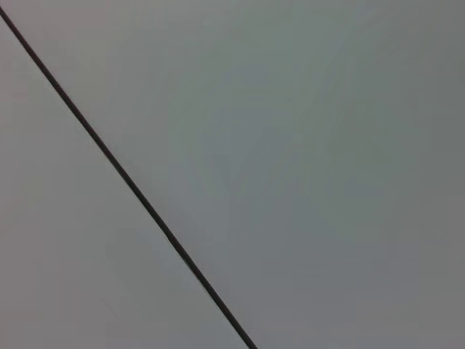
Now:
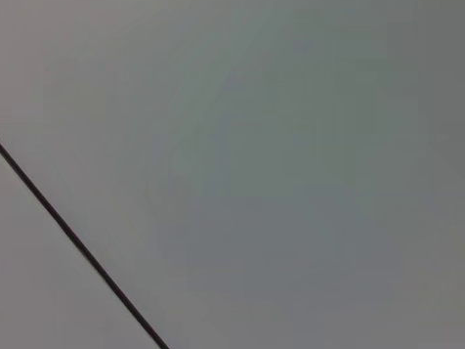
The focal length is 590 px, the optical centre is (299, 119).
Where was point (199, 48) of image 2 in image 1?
[302, 59]
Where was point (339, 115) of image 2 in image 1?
[446, 131]
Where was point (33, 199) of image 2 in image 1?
[140, 207]
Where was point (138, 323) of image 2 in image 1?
[240, 337]
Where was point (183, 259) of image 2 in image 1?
[285, 275]
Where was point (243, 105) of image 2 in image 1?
[346, 118]
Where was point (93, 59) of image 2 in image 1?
[198, 69]
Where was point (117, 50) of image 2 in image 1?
[222, 61]
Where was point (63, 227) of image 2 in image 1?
[169, 236]
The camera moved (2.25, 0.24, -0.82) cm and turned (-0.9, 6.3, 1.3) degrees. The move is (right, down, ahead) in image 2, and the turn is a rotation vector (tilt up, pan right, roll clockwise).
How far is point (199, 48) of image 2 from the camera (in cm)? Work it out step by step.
Same point in image 1: (302, 59)
Lens distortion: small
With the camera's turn undone = (302, 59) rotated by (0.9, -6.3, -1.3) degrees = (235, 50)
Disparity in x = 235 - 199 = 36 px
Pixels from centre = 235 - 299 = -64 px
Depth = (focal length × move right - pixels from centre × move ahead) / disparity = (590 × 2.25 - (-64) × (-0.82)) / 36 = (1327.5 - 52.48) / 36 = 1275.02 / 36 = 35.4 cm
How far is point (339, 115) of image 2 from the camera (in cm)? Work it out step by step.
Same point in image 1: (446, 131)
Lens distortion: small
With the camera's turn undone = (446, 131) rotated by (0.9, -6.3, -1.3) degrees = (379, 119)
Disparity in x = 379 - 339 = 40 px
Pixels from centre = 379 - 299 = 80 px
Depth = (focal length × move right - pixels from centre × move ahead) / disparity = (590 × 2.25 - 80 × (-0.82)) / 40 = (1327.5 - (-65.6)) / 40 = 1393.1 / 40 = 34.8 cm
